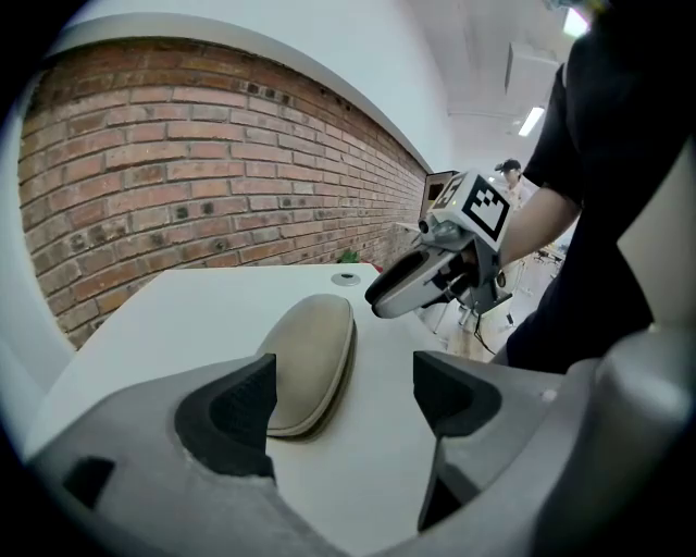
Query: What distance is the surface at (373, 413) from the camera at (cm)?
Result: 12.5 cm
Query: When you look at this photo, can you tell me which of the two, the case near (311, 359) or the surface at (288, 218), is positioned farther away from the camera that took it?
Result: the surface at (288, 218)
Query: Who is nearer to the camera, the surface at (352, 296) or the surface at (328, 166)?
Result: the surface at (352, 296)
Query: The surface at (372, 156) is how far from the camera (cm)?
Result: 92.4 cm
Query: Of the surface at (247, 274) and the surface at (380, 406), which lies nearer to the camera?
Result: the surface at (380, 406)
